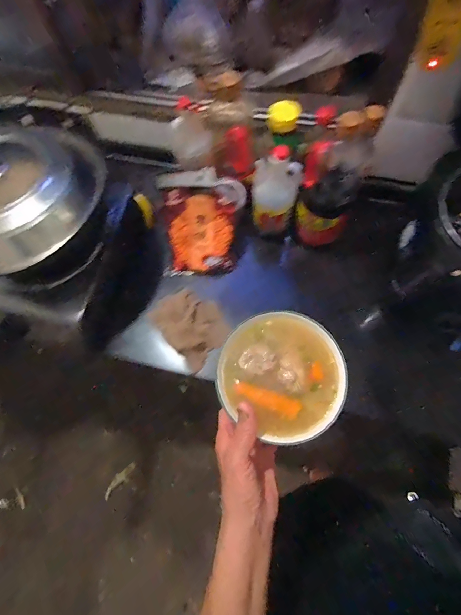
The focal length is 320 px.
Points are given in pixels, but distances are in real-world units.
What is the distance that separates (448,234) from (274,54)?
0.56m

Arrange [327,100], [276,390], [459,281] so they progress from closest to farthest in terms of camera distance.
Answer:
[276,390], [459,281], [327,100]

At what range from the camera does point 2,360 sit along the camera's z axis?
21.49 inches

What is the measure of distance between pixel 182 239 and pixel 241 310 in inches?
9.49

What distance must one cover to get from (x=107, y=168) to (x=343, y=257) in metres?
0.54

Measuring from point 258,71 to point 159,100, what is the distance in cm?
25.1

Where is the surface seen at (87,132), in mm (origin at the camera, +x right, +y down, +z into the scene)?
(-287, -351, 632)

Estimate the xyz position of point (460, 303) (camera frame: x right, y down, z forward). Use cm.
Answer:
(41.2, -0.7, 56.4)

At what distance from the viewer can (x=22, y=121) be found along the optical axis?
0.61 meters

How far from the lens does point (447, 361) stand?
1.973ft

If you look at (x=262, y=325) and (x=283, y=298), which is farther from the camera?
(x=283, y=298)

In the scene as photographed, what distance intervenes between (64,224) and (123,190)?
0.476ft

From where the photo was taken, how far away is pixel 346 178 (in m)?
0.63

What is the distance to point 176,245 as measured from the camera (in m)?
0.68

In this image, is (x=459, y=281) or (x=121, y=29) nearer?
(x=459, y=281)

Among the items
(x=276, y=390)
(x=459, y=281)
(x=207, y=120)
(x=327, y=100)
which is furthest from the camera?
(x=327, y=100)

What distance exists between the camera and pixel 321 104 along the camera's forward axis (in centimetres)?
73.5

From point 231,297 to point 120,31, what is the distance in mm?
702

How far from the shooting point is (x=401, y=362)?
0.66 m

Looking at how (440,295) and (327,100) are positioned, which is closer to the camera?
(440,295)

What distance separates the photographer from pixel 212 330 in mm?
696

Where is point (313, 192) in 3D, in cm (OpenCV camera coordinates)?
(17.2, -23.8, 65.4)

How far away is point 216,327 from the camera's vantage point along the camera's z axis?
0.71m
